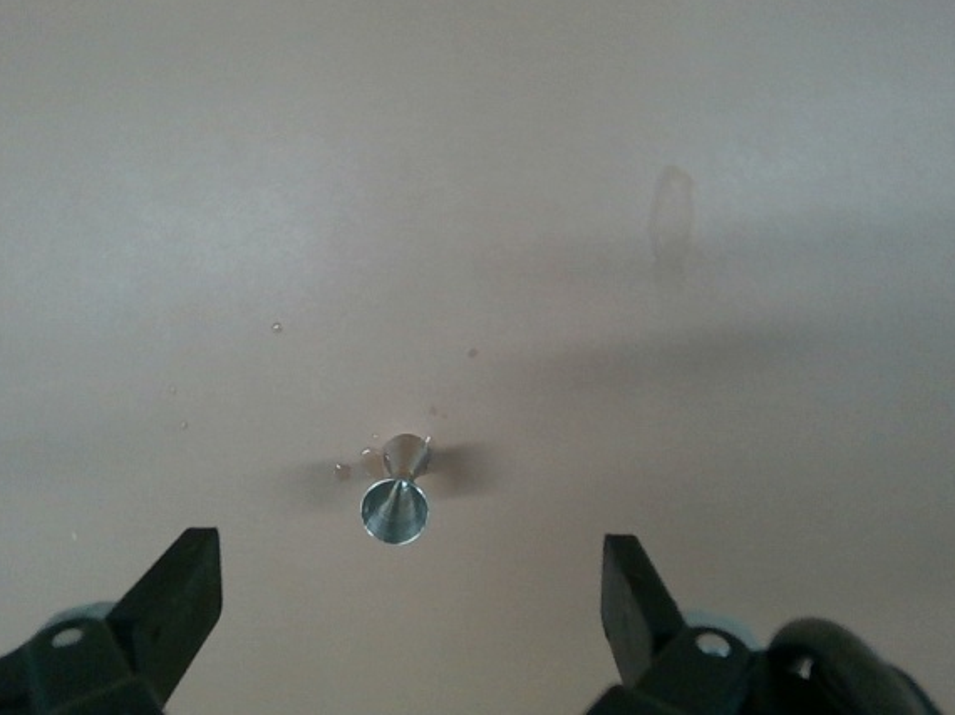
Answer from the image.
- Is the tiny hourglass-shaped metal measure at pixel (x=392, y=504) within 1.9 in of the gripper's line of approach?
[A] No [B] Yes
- A
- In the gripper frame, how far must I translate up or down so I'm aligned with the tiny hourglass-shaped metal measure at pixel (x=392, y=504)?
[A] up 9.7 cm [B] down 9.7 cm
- B
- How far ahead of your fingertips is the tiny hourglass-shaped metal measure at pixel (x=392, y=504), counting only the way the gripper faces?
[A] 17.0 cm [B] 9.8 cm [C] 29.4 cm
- C
